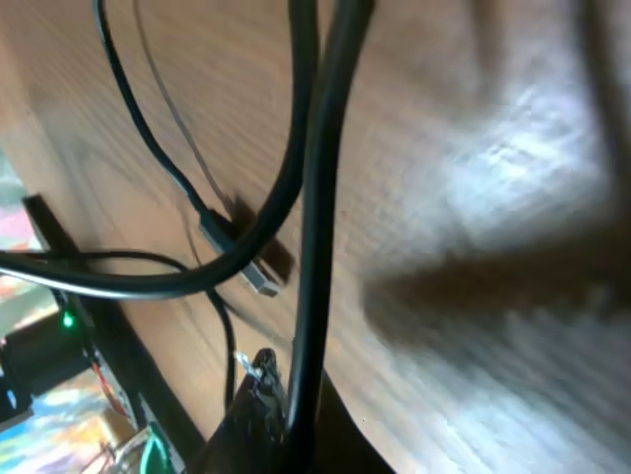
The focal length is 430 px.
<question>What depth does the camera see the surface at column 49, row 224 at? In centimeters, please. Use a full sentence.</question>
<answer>Looking through the camera, the surface at column 49, row 224 is about 43.8 cm away.</answer>
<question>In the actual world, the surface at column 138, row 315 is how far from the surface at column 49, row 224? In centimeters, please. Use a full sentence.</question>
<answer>In the real scene, the surface at column 138, row 315 and the surface at column 49, row 224 are separated by 22.2 cm, point to point.</answer>
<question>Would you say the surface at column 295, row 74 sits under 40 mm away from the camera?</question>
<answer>No.</answer>
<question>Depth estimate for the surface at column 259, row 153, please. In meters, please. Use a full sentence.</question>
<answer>In this image, the depth of the surface at column 259, row 153 is roughly 0.105 m.</answer>
